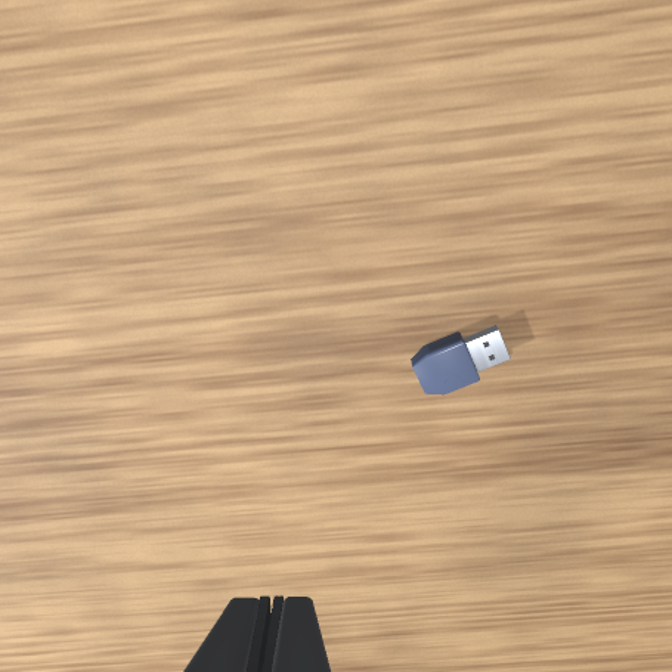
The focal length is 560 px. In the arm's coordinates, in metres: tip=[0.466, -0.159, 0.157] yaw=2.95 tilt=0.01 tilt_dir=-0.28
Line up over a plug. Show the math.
Plug: at (458, 359)
Going straight down, the gripper lands at: (316, 360)
Error right in the picture ≈ 0.048 m
Error up in the picture ≈ 0.004 m
Picture right, in the arm's axes = (cos(yaw), sin(yaw)) = (cos(2.95), sin(2.95)) = (-0.982, 0.190)
Picture up, in the arm's axes = (-sin(yaw), cos(yaw)) = (-0.190, -0.982)
Move = error right · picture right + error up · picture up = 0.048 · (-0.982, 0.190) + 0.004 · (-0.190, -0.982) = (-0.048, 0.005) m
Target = tip + move = (0.466, -0.159) + (-0.048, 0.005) = (0.418, -0.154) m
Distance to move = √((-0.048)² + 0.005²) = 0.048 m
Already lined up (within 0.02 m)? 0.048 ≥ 0.02, so no
